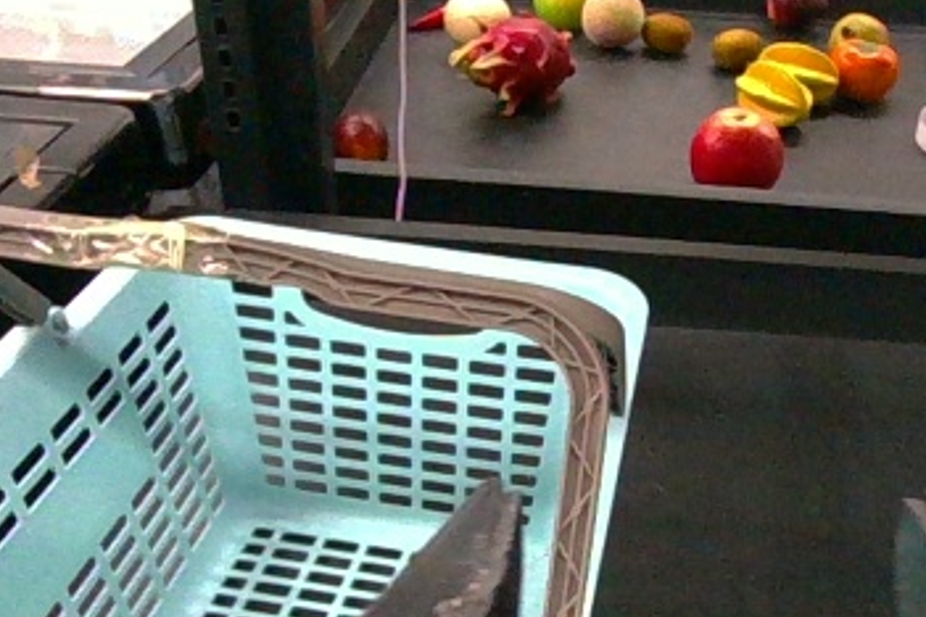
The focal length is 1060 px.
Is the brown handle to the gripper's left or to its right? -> Left.
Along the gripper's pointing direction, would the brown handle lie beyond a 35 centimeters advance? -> No.
